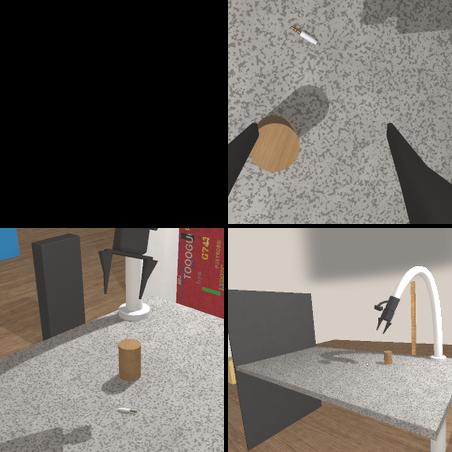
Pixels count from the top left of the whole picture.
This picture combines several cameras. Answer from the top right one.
The distance from the camera to the spot at pixel [288, 12] is 32.1 cm.
As far as I can tell, the cylinder located at [275, 144] is 25.4 cm from the camera.
Of the spot at pixel [248, 203] and the spot at pixel [435, 150], the one with the larger depth is the spot at pixel [435, 150].
The estimated depth of the plug located at [305, 35] from the camera is 32.2 cm.
The distance from the camera to the spot at pixel [330, 203] is 35.7 cm.
